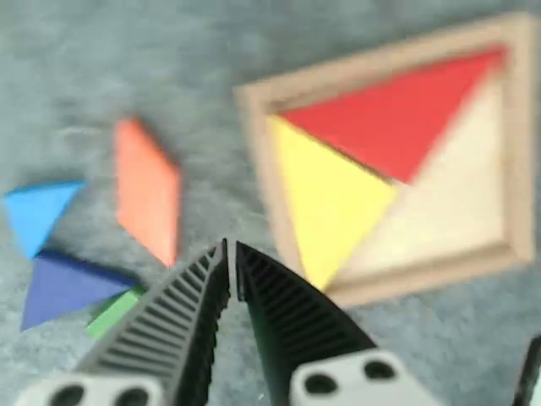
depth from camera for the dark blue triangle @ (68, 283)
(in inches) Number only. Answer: 7.3
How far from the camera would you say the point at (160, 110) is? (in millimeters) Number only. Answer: 170
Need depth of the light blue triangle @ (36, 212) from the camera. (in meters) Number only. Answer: 0.174
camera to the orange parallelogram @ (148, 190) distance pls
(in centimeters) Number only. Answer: 16.5
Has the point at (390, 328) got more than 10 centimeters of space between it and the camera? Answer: Yes
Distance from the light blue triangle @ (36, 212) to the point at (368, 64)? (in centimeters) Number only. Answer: 15.5
